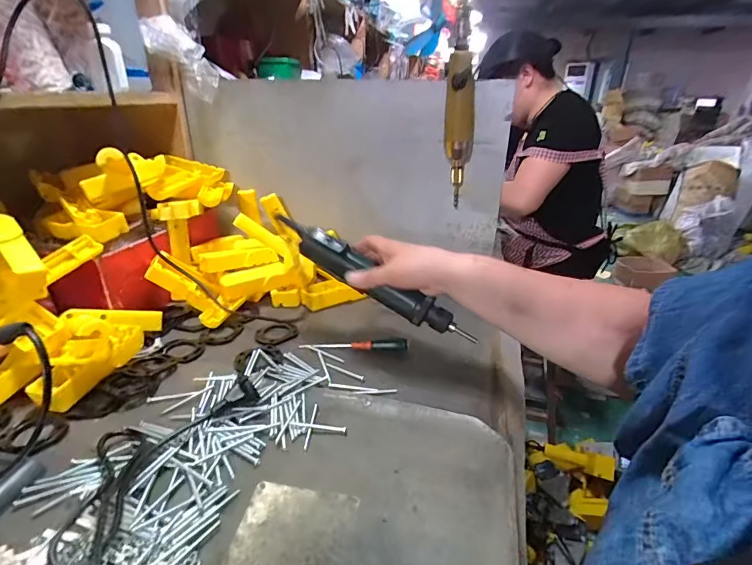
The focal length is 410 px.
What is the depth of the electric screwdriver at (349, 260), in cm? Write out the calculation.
Opposite edges: (276, 216), (477, 342)
Real size across the line of sight ≈ 29.3 cm
Apparent size = √((477 − 276)² + (342 − 216)²) = 237 px
Depth = focal length × real size ÷ apparent size = 410 × 29.3 ÷ 237 = 50.7 cm
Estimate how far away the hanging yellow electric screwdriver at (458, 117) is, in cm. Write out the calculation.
Opposite edges: (462, 48), (455, 208)
Real size across the line of sight ≈ 23.1 cm
Apparent size = √((462 − 455)² + (208 − 48)²) = 160 px
Depth = focal length × real size ÷ apparent size = 410 × 23.1 ÷ 160 = 59.2 cm
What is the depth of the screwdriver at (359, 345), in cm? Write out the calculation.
Opposite edges: (300, 344), (408, 344)
Real size across the line of sight ≈ 14.1 cm
Apparent size = 408 − 300 = 108 px
Depth = focal length × real size ÷ apparent size = 410 × 14.1 ÷ 108 = 53.5 cm
